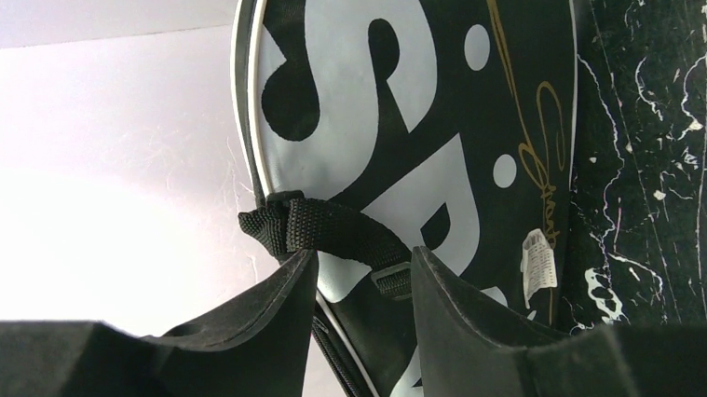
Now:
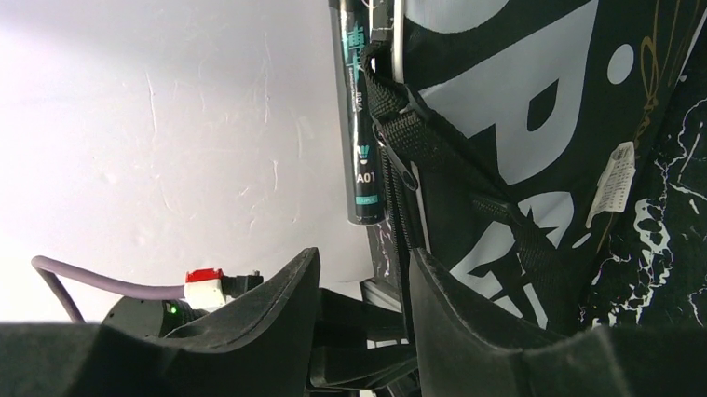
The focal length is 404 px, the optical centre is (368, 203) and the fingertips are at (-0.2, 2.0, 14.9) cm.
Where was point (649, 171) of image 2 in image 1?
[587, 243]
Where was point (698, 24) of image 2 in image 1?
[571, 121]
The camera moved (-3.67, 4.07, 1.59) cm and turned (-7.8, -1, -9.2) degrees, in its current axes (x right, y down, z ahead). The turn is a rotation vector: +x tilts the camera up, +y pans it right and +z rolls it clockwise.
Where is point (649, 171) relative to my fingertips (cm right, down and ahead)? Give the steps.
Match in image 1: (587, 243)
Lens distortion: small
Without the rotation = (587, 243) rotated by (7.8, 1, 9.2) degrees = (589, 223)
Parallax in x = 589 - 649 = -60 px
Pixels from centre = 589 - 368 = 221 px
Depth = (focal length * move right - pixels from centre * move ahead) / parallax = (404 * (-3.67) - 221 * 1.59) / (-60) = (-1482.68 - 351.39) / (-60) = -1834.07 / (-60) = 30.6 cm
Right of the camera: about 21.6 cm
Down from the camera: about -2.4 cm
Offset = (right, down, depth) - fingertips = (21.6, -2.4, 30.6) - (-0.2, 2.0, 14.9) = (21.8, -4.4, 15.7) cm
Would closing now pinch that exact spot? no
